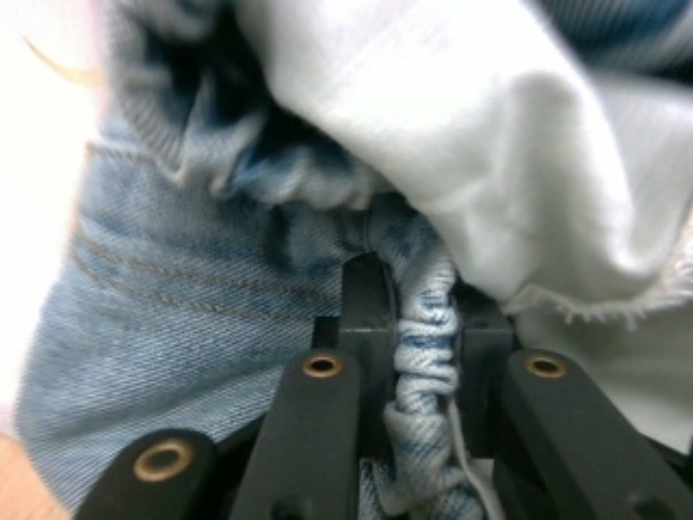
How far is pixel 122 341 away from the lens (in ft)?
0.312

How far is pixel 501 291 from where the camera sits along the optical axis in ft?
0.269

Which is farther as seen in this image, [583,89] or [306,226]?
[306,226]

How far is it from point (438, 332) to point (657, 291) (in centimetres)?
3.6

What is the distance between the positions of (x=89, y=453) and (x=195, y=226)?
5.1cm

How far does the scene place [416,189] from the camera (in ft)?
0.246

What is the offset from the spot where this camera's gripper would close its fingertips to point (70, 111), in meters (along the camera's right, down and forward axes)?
(-0.111, -0.059, 0.054)

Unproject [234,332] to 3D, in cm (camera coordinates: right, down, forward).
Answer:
(-2.2, 1.5, 9.6)

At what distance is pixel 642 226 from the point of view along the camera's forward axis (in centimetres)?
7.2

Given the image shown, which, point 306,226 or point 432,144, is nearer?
point 432,144

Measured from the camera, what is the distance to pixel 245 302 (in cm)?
9.6

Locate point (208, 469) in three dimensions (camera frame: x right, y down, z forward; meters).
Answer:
(-0.016, 0.025, 0.057)

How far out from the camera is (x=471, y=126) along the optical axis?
6.9cm

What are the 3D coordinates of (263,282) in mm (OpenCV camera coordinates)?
(-17, 5, 97)

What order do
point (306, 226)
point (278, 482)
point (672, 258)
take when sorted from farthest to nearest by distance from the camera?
1. point (306, 226)
2. point (672, 258)
3. point (278, 482)

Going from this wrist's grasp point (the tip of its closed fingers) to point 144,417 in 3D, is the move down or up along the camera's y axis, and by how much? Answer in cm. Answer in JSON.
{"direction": "down", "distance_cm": 2.4}

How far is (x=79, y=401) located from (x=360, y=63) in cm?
8.2

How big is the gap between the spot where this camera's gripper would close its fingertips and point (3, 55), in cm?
17.3

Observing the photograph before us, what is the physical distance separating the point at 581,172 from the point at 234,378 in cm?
7.5

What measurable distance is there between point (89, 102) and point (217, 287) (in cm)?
11.4

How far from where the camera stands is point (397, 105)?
0.229 feet

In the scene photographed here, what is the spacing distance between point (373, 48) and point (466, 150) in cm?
2.0

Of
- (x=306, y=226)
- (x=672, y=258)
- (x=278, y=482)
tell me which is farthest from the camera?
(x=306, y=226)

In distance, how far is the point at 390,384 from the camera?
77 millimetres

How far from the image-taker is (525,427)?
62mm

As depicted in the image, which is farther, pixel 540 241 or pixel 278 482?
pixel 540 241

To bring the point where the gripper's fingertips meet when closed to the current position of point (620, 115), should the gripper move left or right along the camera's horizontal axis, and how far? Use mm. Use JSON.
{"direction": "right", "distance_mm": 29}
